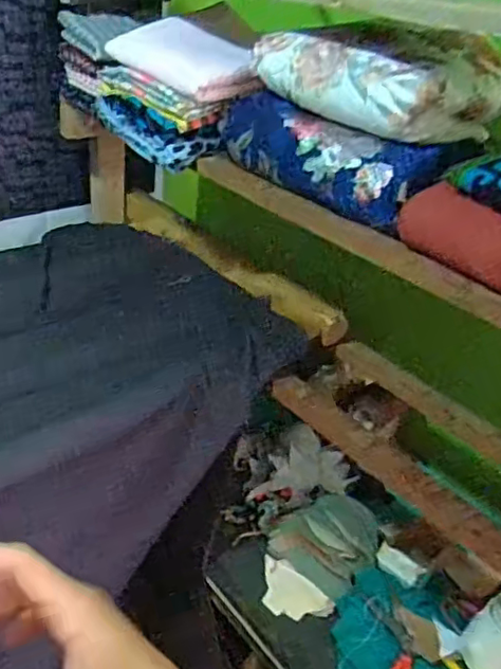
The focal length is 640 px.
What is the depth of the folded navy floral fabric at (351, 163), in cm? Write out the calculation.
Endpoints: (233, 101), (471, 158)
True size ≈ 29.0 cm
Apparent size = sqrt((471 - 233)^2 + (158 - 101)^2) = 245 px
Depth = focal length * true size / apparent size = 640 * 29.0 / 245 = 75.8 cm
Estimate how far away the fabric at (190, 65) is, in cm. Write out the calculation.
Endpoints: (119, 35), (255, 86)
True size ≈ 19.8 cm
Apparent size = sqrt((255 - 119)^2 + (86 - 35)^2) = 145 px
Depth = focal length * true size / apparent size = 640 * 19.8 / 145 = 87.4 cm
